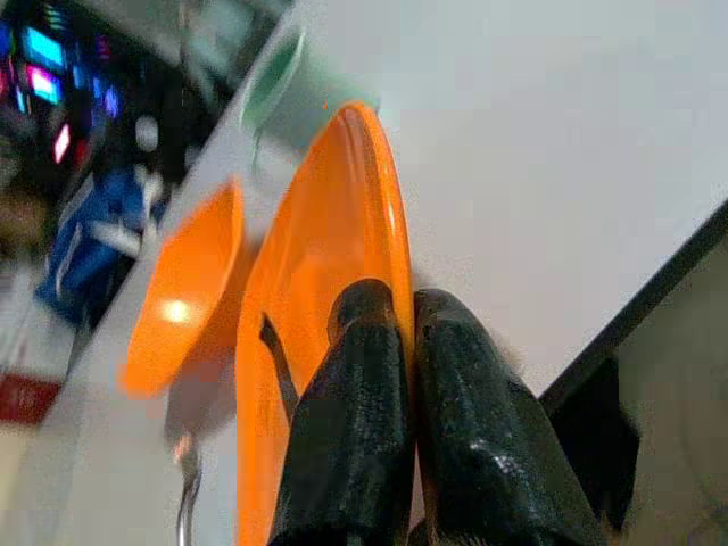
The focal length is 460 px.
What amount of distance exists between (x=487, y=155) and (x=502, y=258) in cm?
6.1

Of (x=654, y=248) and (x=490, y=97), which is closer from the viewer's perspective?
(x=654, y=248)

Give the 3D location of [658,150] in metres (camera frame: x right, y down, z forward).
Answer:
(0.104, -0.041, 0.161)

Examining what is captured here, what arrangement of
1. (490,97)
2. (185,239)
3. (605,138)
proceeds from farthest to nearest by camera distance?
(185,239), (490,97), (605,138)

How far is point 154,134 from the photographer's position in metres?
1.03

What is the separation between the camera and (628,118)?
176 mm

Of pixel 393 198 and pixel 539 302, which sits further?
pixel 539 302

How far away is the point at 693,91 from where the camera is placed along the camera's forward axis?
0.524ft

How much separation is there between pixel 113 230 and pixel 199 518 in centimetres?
71.8

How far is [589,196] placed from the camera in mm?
176

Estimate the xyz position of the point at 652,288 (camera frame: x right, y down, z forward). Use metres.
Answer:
(0.092, 0.007, 0.146)

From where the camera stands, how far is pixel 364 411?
2.35 inches

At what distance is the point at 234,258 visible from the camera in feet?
1.07

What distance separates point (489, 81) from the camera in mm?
250

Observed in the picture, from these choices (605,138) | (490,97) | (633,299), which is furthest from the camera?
(490,97)

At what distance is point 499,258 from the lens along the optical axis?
0.650 feet

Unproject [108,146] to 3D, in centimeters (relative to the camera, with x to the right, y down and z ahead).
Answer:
(-56.4, -26.9, 101.0)

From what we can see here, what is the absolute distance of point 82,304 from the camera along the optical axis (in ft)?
3.07

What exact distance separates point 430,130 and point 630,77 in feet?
0.38

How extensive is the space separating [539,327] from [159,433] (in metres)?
0.36

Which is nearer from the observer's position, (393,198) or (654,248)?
(393,198)

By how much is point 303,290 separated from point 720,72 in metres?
0.18

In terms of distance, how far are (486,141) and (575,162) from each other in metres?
0.06
